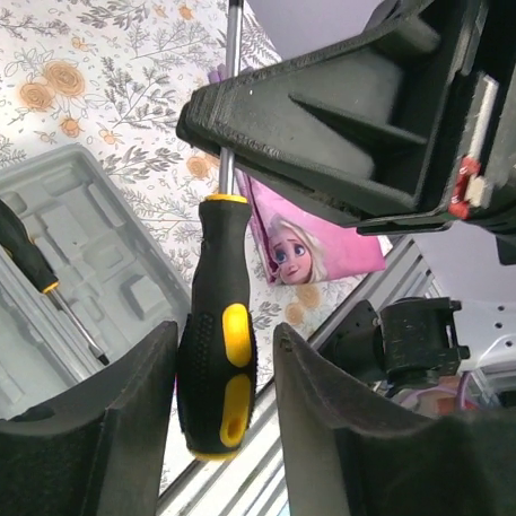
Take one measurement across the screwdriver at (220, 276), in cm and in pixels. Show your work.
True size ~ 9.8 cm
Edges: (212, 460), (227, 149)
Apparent size = sqrt((227 - 212)**2 + (460 - 149)**2) = 311 px
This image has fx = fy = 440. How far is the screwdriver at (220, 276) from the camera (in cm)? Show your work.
Distance from the camera = focal length * true size / apparent size = 440 * 9.8 / 311 = 13.9 cm
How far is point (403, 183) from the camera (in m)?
0.149
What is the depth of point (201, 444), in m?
0.134
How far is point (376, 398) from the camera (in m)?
0.085
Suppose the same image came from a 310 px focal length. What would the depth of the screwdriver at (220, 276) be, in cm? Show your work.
Distance from the camera = focal length * true size / apparent size = 310 * 9.8 / 311 = 9.8 cm
